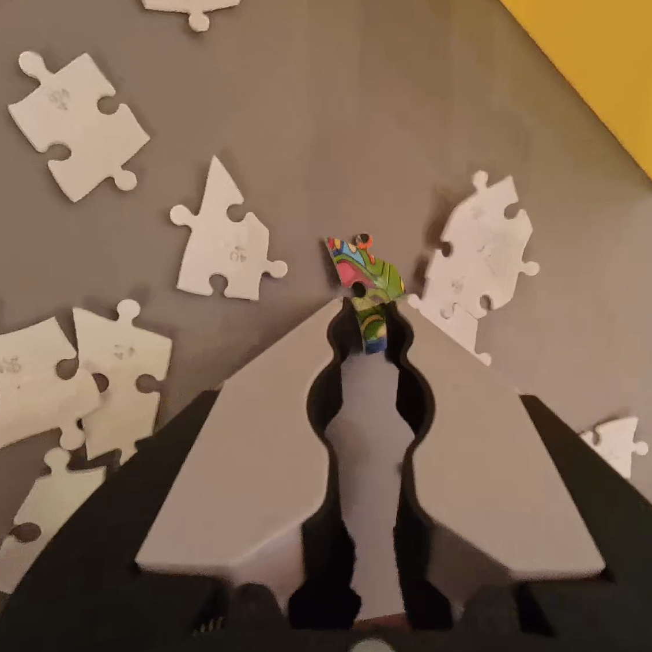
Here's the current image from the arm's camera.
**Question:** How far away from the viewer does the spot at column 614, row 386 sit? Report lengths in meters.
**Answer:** approx. 0.182 m

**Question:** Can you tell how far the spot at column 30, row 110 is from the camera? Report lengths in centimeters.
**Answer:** approx. 13.6 cm

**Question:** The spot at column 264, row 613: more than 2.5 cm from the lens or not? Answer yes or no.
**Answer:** yes

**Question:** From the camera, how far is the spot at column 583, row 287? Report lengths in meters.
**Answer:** approx. 0.183 m

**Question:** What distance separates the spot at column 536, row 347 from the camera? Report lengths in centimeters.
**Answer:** approx. 17.4 cm

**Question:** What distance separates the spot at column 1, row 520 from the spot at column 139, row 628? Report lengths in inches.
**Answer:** approx. 3.6 in

